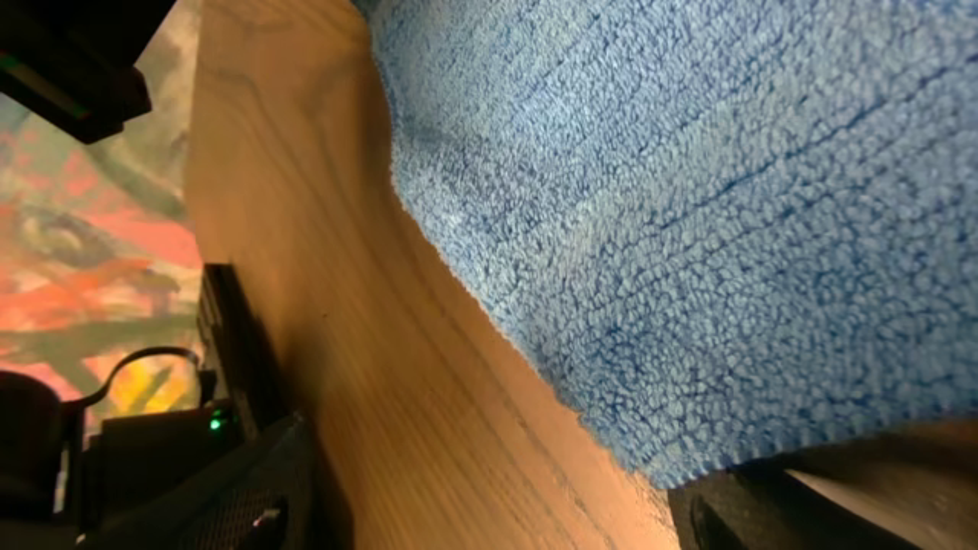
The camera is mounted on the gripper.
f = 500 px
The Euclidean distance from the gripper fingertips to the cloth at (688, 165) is 6.7 cm.
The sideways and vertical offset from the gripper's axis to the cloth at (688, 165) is 3.8 cm right and 5.1 cm up.
